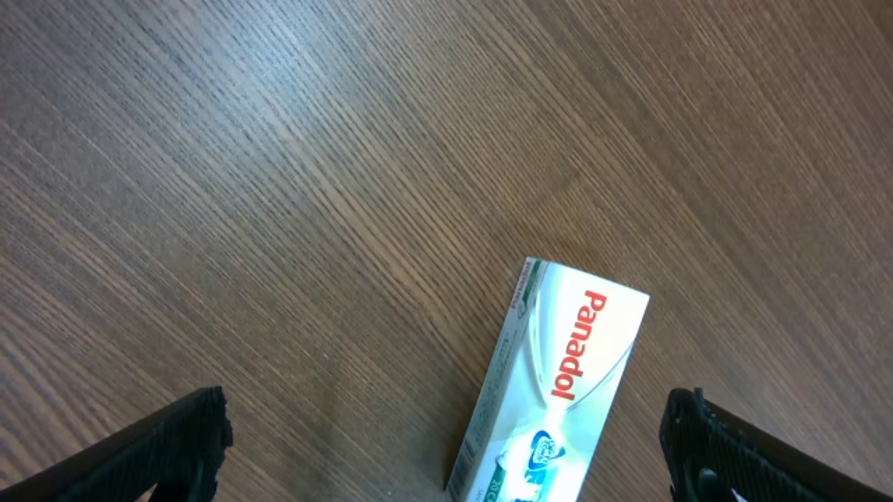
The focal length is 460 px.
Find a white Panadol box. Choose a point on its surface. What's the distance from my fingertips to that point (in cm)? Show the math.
Where the fingertips would meet: pixel (443, 412), depth ≈ 9.5 cm
White Panadol box: pixel (575, 313), depth ≈ 19.0 cm
Ahead = object depth − fingertip depth = 19.0 − 9.5 = 9.5 cm
Right of the fingertips ≈ 5.4 cm
Down from the fingertips ≈ -0.8 cm
Straight-line distance = √(ahead² + right² + down²) = √(9.5² + 5.4² + (-0.8)²) = 11.0 cm
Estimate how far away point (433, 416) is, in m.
0.207
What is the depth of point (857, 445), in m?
0.254
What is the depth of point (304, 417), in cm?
19.7
